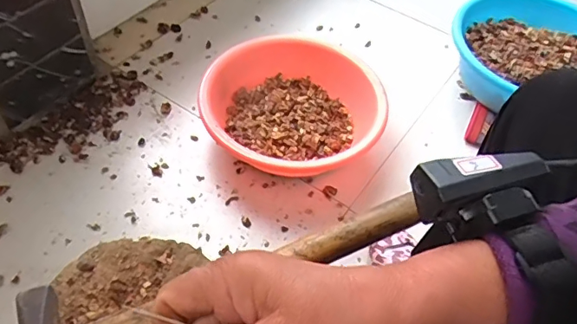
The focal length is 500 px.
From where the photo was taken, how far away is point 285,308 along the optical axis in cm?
22.6

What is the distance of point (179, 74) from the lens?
3.639 feet

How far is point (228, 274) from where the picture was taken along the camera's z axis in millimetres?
239

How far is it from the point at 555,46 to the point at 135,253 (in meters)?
0.999

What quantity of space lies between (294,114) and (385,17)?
43.5cm

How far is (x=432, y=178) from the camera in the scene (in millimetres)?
272

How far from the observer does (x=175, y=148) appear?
970mm

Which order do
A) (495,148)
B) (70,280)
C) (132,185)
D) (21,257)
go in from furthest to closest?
(132,185) > (21,257) > (495,148) > (70,280)

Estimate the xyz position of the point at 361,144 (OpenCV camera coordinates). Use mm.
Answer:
(131, -32, 896)

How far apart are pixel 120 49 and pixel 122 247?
88.8 cm

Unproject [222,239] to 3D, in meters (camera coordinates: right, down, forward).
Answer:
(-0.112, 0.132, 0.851)

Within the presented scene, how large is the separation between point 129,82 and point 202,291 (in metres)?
0.910

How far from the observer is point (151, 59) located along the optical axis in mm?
1133

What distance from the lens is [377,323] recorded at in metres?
0.228

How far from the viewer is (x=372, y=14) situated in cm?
125.5

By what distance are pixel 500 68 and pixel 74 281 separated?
94.6 cm

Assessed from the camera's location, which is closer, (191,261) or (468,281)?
(468,281)

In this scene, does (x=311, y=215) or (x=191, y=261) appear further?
(x=311, y=215)

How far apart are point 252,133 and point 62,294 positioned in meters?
0.654

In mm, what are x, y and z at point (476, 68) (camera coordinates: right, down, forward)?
(380, -189, 1017)

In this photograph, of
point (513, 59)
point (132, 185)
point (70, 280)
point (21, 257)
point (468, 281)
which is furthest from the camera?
point (513, 59)

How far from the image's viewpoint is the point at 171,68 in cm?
112.0

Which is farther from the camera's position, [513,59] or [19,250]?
[513,59]
